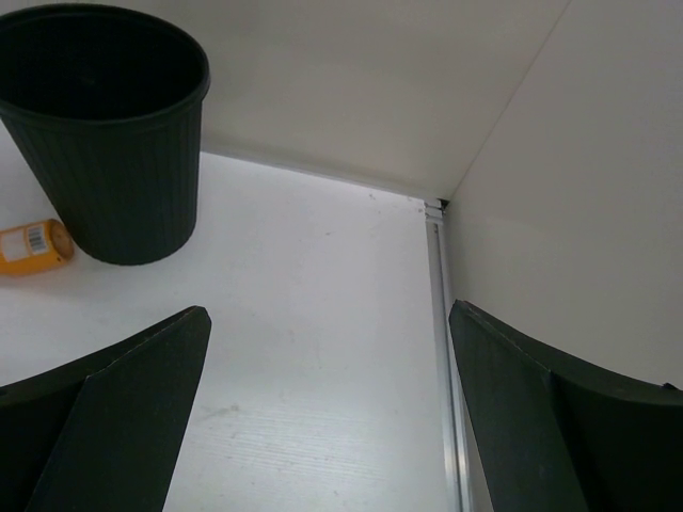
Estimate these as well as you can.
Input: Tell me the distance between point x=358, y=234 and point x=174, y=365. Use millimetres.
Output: Straight line: 646 millimetres.
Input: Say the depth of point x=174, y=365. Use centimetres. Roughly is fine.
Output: Its depth is about 12 centimetres.
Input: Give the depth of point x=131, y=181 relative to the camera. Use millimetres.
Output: Its depth is about 480 millimetres.
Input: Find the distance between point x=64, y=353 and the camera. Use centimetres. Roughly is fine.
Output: I'd say 52 centimetres.
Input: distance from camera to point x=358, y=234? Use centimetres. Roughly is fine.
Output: Roughly 76 centimetres.
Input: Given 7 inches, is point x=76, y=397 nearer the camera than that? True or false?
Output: True
